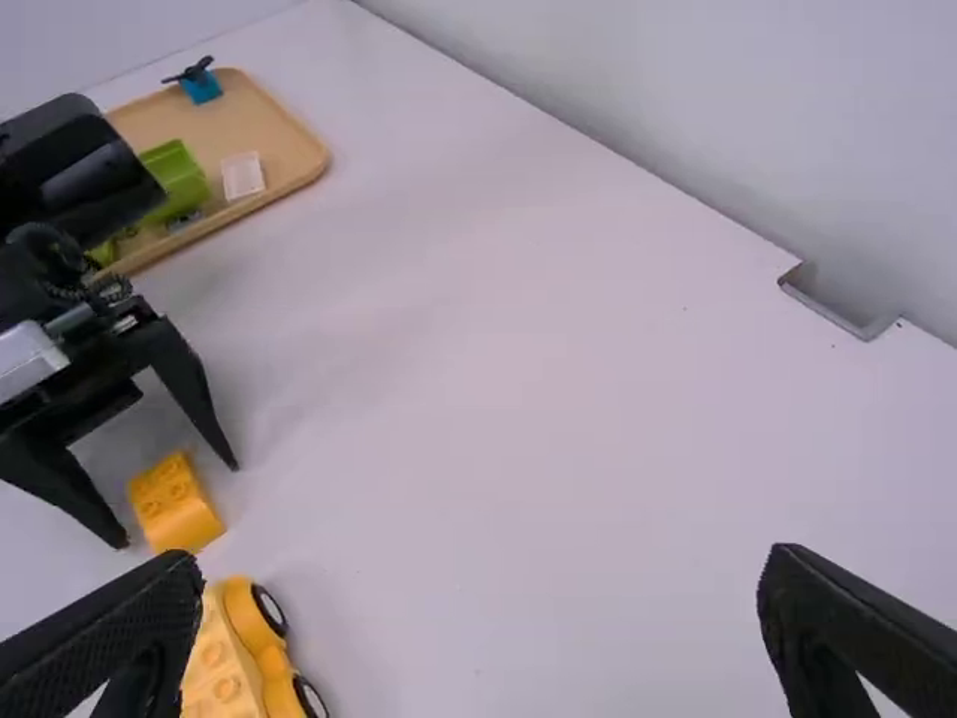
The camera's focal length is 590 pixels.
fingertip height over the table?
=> 7.3 in
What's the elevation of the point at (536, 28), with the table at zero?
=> 2.0 in
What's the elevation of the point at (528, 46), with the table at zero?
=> 1.3 in
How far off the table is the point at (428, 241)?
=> 0.0 in
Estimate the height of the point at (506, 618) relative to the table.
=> 0.0 in
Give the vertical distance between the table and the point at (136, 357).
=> 2.8 in
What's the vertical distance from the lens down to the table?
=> 11.1 in
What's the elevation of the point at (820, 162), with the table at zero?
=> 1.9 in
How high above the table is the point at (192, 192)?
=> 1.2 in
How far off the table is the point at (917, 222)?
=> 1.6 in
